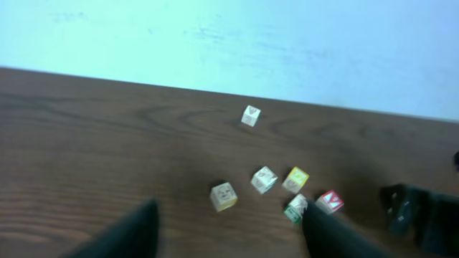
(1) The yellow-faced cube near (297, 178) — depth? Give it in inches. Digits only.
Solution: 16.3
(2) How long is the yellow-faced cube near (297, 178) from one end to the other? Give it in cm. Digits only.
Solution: 4.3
